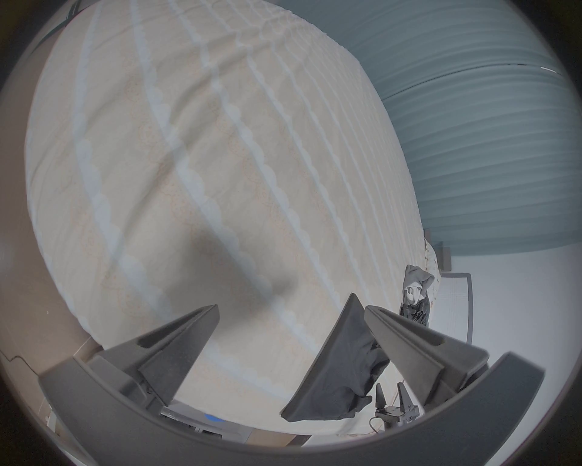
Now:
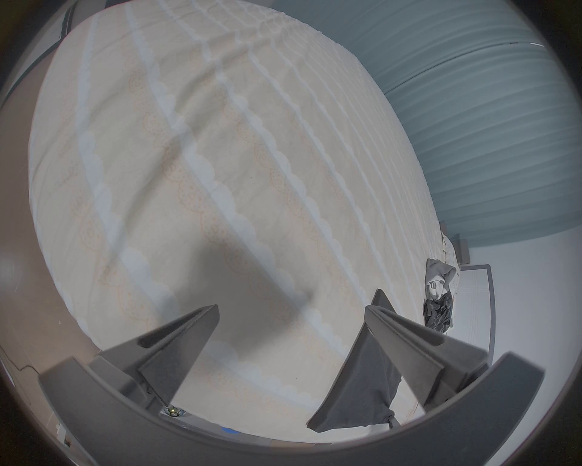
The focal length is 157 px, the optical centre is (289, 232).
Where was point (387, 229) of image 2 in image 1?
[367, 238]
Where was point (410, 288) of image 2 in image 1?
[386, 293]
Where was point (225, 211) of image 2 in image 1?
[213, 224]
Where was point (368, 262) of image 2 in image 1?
[343, 269]
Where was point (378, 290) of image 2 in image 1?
[352, 295]
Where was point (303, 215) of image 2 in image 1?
[284, 227]
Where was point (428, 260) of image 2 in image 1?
[408, 267]
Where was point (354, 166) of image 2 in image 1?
[339, 178]
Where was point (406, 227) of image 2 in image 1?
[387, 236]
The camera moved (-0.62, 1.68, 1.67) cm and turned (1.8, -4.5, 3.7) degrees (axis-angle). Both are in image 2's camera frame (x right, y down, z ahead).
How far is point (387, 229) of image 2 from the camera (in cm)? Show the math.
Same point in image 1: (367, 238)
Lens distortion: too large to triangulate
Depth by eye ≈ 28.0 cm
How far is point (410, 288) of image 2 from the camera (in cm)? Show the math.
Same point in image 1: (386, 293)
Lens distortion: too large to triangulate
Depth by eye ≈ 33.9 cm
